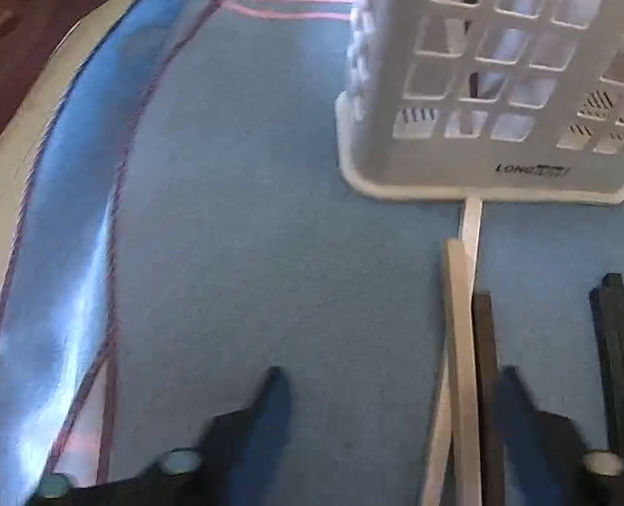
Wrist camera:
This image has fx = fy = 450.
Which has the larger distance to the camera, the spot at pixel (101, 222) or the spot at pixel (36, 439)?
The spot at pixel (101, 222)
From this vantage point, how far off is the spot at pixel (414, 323)?
0.139 metres
Report the depth value at the spot at pixel (553, 446).
0.075 metres
depth from camera for the spot at pixel (318, 86)
0.188 metres
What's the range from the camera to the spot at pixel (62, 20)?
0.117 metres
